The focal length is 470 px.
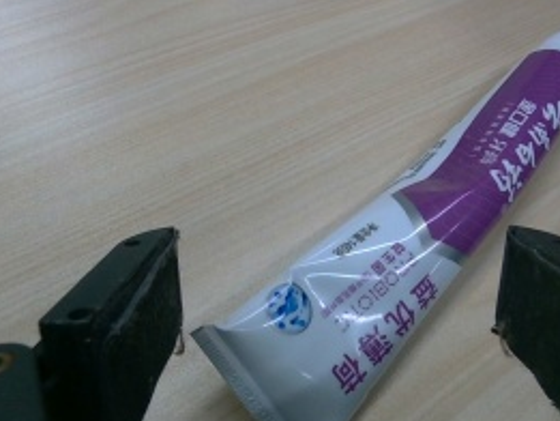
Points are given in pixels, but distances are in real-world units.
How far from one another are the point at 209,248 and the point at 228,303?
20mm

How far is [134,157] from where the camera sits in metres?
0.169

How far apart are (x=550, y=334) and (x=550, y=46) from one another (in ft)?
0.497

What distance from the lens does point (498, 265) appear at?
154 millimetres

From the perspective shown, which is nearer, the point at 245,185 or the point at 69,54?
the point at 245,185

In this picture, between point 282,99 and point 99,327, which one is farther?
point 282,99

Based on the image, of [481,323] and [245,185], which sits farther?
[245,185]

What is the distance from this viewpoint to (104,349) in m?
0.064

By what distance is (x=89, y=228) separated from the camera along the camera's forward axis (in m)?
0.151

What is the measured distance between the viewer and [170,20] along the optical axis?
0.718 feet

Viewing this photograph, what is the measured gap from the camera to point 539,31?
23.8 cm

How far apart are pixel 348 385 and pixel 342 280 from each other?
26 millimetres

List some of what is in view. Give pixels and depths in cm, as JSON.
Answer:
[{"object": "white-and-purple toothpaste tube", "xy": [408, 252], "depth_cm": 12.6}]

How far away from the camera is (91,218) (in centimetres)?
15.3

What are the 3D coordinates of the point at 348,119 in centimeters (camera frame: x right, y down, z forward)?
(2.8, -3.7, 18.9)

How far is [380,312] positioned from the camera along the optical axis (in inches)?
4.67

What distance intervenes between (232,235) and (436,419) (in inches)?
3.21

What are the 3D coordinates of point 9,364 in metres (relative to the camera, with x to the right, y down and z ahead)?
(-0.036, 0.021, 0.064)
